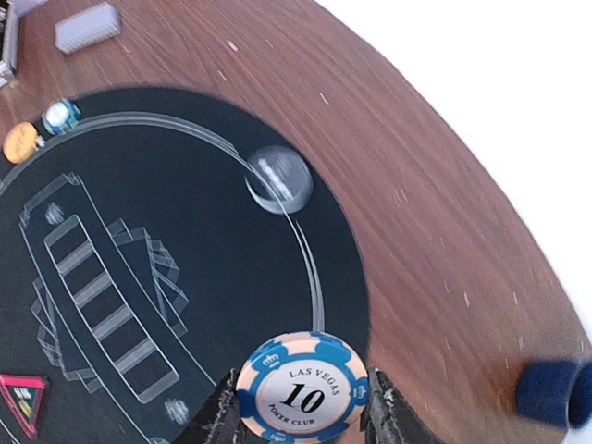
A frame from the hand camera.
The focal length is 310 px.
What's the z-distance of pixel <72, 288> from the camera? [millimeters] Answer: Roughly 231mm.
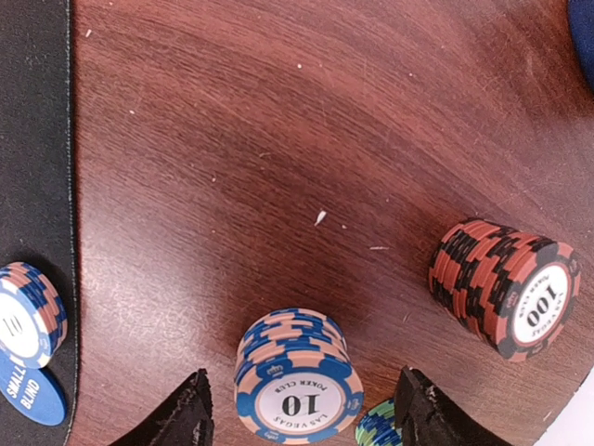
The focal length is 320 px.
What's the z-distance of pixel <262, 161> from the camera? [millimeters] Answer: Roughly 97mm.
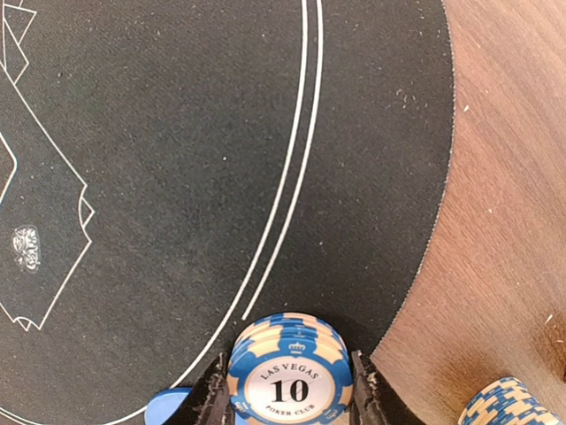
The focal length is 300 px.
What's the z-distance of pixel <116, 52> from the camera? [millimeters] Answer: Roughly 83mm.
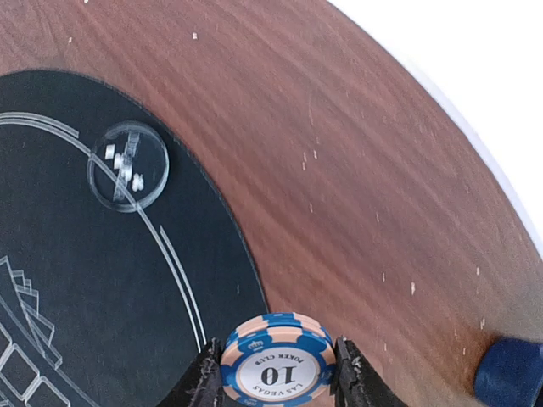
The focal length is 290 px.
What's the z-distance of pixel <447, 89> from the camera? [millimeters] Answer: Roughly 238mm.
